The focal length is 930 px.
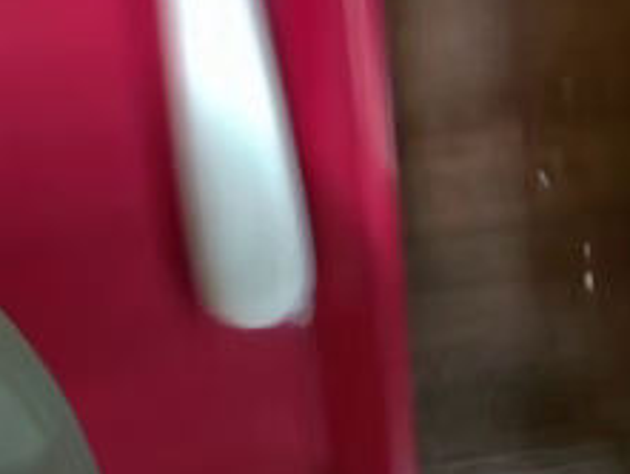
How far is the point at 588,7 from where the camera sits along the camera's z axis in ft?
0.664

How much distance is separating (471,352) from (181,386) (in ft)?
0.205

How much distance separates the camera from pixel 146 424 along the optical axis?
185mm

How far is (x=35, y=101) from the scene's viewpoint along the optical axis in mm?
172

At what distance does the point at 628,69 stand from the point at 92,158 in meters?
0.109

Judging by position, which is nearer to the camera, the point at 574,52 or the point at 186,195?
the point at 186,195

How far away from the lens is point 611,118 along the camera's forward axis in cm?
20.7

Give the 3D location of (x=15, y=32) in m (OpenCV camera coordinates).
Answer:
(-0.056, -0.038, 0.169)

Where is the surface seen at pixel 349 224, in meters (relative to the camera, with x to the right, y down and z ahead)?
(0.006, -0.002, 0.182)

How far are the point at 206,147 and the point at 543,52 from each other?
72mm

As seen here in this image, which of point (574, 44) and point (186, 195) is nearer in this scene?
point (186, 195)

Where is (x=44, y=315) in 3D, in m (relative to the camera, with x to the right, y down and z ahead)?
(-0.053, 0.015, 0.177)

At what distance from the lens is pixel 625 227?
0.211m

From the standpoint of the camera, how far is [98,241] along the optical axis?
17.8 cm

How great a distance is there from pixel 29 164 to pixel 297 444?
3.14 inches

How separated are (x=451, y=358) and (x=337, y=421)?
29mm

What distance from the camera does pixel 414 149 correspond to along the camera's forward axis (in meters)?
0.196

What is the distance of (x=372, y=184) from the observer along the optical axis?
0.179 m

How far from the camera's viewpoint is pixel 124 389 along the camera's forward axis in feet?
0.601

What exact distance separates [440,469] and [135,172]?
92 mm

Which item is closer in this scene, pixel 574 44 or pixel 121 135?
pixel 121 135
